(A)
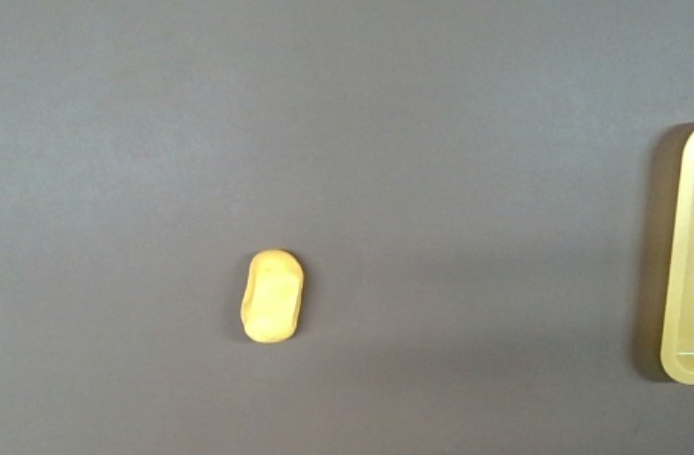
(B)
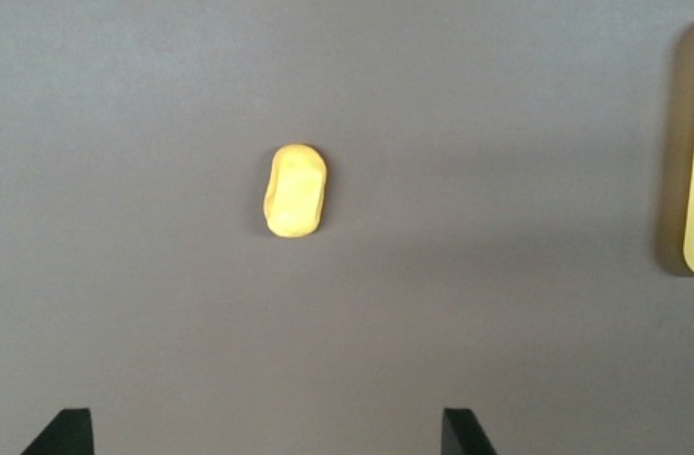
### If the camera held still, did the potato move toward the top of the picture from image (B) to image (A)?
no

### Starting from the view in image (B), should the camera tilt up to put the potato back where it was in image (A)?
yes

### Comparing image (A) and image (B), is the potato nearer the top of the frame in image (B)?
yes

